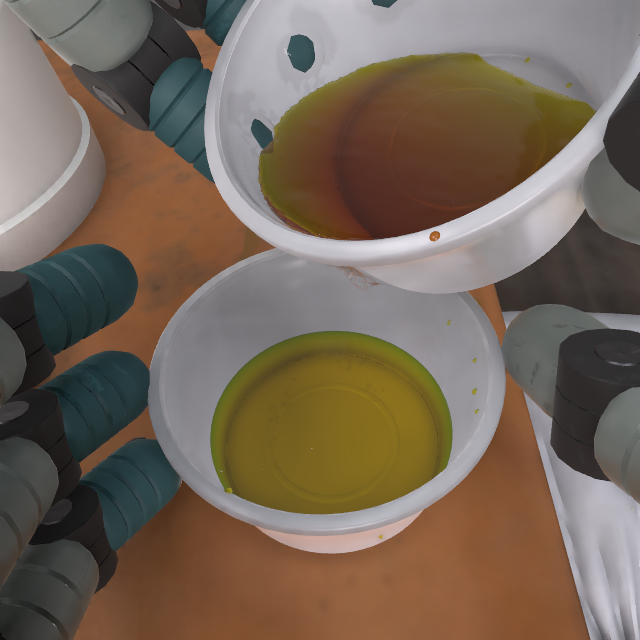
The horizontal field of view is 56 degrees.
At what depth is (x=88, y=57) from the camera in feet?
0.507

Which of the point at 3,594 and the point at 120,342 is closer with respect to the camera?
the point at 3,594

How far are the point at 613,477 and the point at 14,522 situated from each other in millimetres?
147

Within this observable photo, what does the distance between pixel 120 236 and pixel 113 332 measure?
73 mm

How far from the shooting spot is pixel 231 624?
0.205 m

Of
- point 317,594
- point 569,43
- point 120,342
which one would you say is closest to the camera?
point 569,43

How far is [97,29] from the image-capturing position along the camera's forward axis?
5.88 inches

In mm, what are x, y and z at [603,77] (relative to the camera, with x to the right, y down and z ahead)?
(78, -67, 167)

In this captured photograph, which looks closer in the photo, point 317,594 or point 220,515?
point 317,594

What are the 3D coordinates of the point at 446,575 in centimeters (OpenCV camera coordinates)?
(4.4, 8.9, 21.1)

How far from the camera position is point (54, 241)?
33.8 centimetres

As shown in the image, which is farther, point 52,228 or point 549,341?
point 52,228

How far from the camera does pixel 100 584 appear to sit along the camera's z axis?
187 millimetres

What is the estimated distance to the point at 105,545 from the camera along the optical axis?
0.615ft

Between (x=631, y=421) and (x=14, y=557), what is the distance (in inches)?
5.89

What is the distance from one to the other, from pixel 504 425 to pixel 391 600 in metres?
0.085

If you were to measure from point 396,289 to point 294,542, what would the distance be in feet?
0.335

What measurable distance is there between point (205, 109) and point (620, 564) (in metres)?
0.427

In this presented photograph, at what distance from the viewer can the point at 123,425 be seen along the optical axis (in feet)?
0.629

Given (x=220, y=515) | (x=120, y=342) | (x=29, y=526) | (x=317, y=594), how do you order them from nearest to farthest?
1. (x=29, y=526)
2. (x=317, y=594)
3. (x=220, y=515)
4. (x=120, y=342)

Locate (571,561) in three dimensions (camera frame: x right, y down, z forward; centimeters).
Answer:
(18.7, 18.0, 44.8)

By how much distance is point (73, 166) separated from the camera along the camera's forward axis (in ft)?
1.131

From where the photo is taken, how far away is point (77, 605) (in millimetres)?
166
